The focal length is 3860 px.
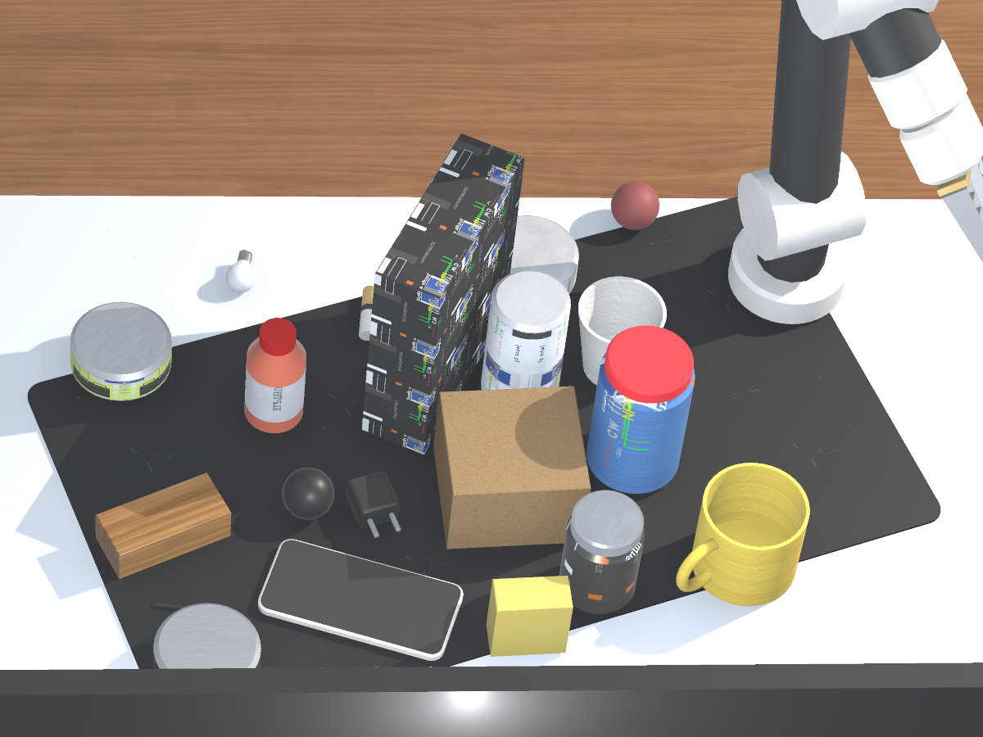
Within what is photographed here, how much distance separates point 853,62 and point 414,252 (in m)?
1.58

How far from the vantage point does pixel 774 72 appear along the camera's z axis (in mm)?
4551

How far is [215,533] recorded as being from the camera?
3.15 metres

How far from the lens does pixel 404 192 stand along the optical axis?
4.39 meters

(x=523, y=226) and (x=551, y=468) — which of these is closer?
(x=551, y=468)

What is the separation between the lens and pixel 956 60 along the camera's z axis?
4.59 metres

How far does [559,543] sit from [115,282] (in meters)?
0.46

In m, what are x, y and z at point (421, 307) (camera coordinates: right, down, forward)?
(-0.056, -0.049, 3.085)

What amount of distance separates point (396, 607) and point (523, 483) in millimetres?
143

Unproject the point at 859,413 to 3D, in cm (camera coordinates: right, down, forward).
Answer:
(31.4, 3.9, 329.2)

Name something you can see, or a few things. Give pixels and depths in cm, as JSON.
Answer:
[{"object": "can", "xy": [120, 351], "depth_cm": 322.8}, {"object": "charger", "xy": [373, 501], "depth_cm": 316.5}]

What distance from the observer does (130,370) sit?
321.7 centimetres

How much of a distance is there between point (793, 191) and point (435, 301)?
36.1 cm

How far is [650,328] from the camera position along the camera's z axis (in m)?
3.15

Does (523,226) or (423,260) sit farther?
(523,226)

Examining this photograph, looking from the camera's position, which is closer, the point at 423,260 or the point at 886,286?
the point at 423,260

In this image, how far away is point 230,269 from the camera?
3311 mm

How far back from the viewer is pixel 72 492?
3.18 m
